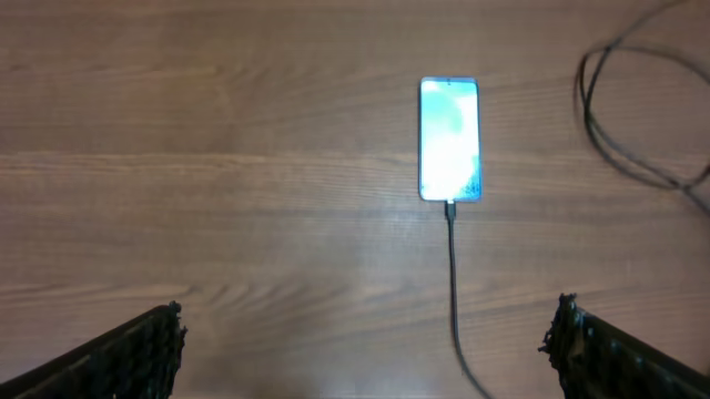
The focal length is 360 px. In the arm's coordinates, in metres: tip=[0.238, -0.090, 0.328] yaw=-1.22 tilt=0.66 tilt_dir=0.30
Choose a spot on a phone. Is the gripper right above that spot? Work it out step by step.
Phone: at (449, 123)
Where the gripper would land: (343, 285)
Gap right in the picture ≈ 0.131 m
Gap up in the picture ≈ 0.199 m
Picture right, in the arm's axes = (cos(yaw), sin(yaw)) = (cos(-1.22), sin(-1.22)) = (0.344, -0.939)
Picture up, in the arm's axes = (-sin(yaw), cos(yaw)) = (0.939, 0.344)
Move = gap right × picture right + gap up × picture up = 0.131 × (0.344, -0.939) + 0.199 × (0.939, 0.344) = (0.232, -0.055) m
Goal = tip + move = (0.238, -0.090) + (0.232, -0.055) = (0.470, -0.145) m
Distance to move = √(0.232² + (-0.055)²) = 0.238 m
Lined up (within 0.02 m)? 0.238 ≥ 0.02, so no
